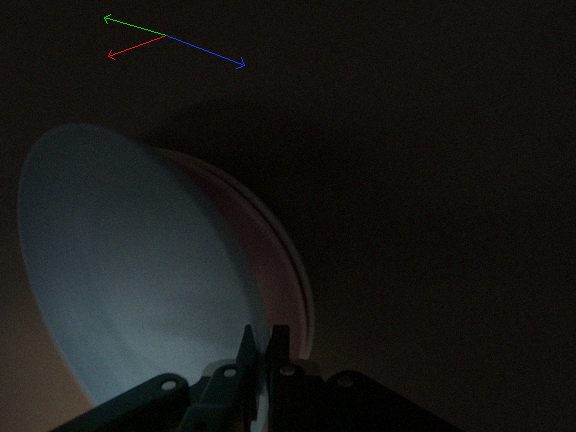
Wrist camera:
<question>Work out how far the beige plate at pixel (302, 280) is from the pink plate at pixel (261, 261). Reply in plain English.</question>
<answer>Just about 2.6cm.</answer>
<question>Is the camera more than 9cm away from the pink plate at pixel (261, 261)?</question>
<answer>yes</answer>
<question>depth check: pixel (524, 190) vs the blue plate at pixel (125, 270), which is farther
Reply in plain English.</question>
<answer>My answer is the blue plate at pixel (125, 270).</answer>
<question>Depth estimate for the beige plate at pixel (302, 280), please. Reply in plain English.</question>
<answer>19.7cm, roughly.</answer>
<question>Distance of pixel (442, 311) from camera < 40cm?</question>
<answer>yes</answer>
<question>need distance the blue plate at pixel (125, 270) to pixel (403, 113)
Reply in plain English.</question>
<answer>Close to 18.1cm.</answer>
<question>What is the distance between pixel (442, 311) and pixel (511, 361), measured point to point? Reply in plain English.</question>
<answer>Roughly 4.9cm.</answer>
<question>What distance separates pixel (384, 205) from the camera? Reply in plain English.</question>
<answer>Maybe 19.3cm.</answer>
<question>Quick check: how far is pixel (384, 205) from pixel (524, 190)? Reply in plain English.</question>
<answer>6.7cm</answer>
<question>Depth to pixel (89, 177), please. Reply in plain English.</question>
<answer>I'd estimate 19.0cm.</answer>
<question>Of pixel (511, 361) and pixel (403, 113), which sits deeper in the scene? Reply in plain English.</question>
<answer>It would be pixel (511, 361).</answer>
